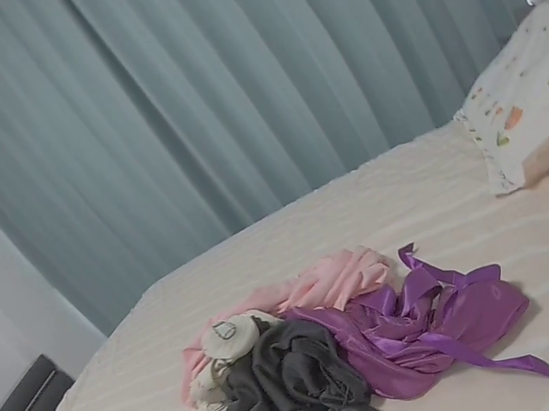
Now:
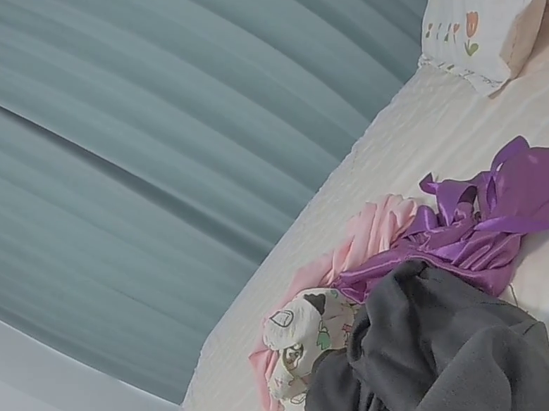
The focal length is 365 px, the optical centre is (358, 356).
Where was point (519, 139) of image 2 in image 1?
[495, 267]
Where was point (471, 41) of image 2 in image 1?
[504, 134]
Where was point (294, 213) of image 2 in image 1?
[283, 200]
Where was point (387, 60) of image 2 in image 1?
[429, 96]
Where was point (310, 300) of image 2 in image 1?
[256, 322]
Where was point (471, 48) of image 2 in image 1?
[501, 140]
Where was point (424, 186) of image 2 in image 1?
[402, 253]
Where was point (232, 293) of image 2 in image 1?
[196, 249]
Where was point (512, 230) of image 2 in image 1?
[447, 351]
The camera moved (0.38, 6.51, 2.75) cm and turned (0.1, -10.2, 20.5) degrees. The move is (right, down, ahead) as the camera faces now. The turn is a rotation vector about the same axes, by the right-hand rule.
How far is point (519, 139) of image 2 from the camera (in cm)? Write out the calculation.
Match in image 1: (495, 267)
Lens distortion: too large to triangulate
Estimated depth: about 31.2 cm
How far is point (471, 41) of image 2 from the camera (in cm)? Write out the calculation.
Match in image 1: (504, 134)
Lens distortion: too large to triangulate
Estimated depth: about 49.2 cm
